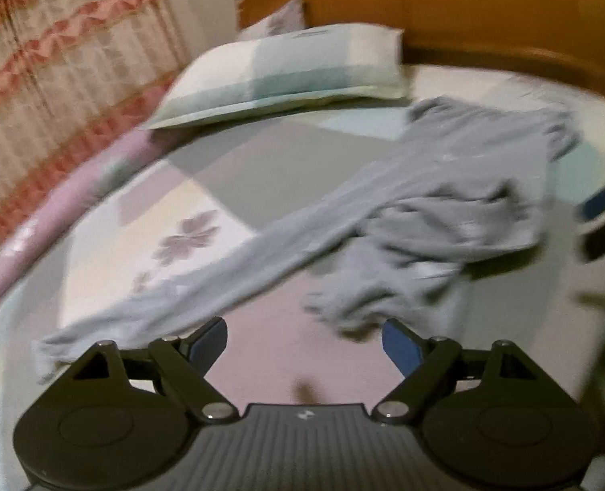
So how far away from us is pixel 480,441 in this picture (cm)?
4.2
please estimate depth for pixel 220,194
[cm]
46.5
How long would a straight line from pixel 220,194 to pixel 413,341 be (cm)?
41.6
